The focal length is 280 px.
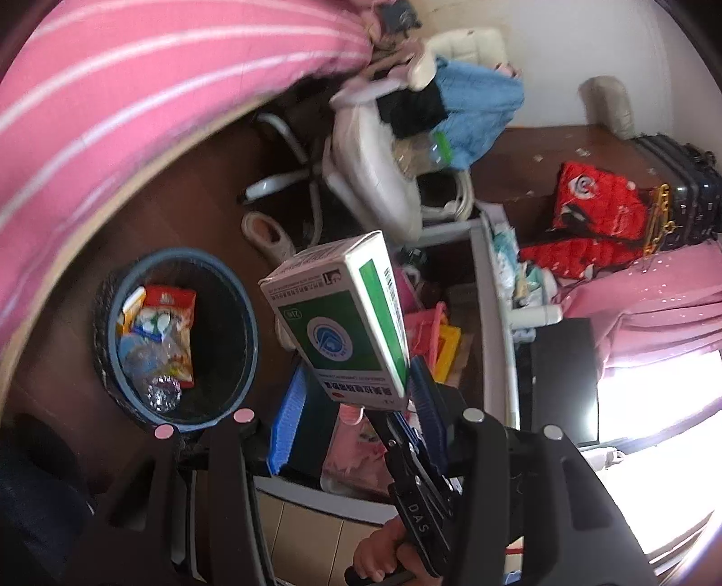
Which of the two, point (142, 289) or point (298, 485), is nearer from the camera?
point (142, 289)

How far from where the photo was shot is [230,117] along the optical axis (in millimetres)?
498

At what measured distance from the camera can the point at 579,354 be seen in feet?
2.65

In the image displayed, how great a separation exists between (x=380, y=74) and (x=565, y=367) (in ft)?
4.03

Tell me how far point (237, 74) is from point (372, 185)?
1.444ft

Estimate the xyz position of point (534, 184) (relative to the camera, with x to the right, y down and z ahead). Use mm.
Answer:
(720, -450, 921)

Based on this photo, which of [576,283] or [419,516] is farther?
[576,283]

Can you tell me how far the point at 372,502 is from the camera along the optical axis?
1.610 ft

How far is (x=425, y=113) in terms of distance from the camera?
2.590 ft

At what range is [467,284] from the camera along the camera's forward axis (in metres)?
1.23

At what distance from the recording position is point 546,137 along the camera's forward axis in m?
1.12

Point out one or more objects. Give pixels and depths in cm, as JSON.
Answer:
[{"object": "trash bin", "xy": [246, 316], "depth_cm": 46.0}, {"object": "green-and-white carton", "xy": [343, 316], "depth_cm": 9.1}, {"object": "wrapper", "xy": [174, 325], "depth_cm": 44.2}]

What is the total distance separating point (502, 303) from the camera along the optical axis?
67.8cm

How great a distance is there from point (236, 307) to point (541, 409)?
95.7cm

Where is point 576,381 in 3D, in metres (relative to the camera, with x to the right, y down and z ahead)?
(0.801, 0.326, 0.754)

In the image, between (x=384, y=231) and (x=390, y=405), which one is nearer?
(x=390, y=405)

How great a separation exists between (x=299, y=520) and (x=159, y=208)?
0.85 metres

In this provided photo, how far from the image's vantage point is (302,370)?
11.0cm
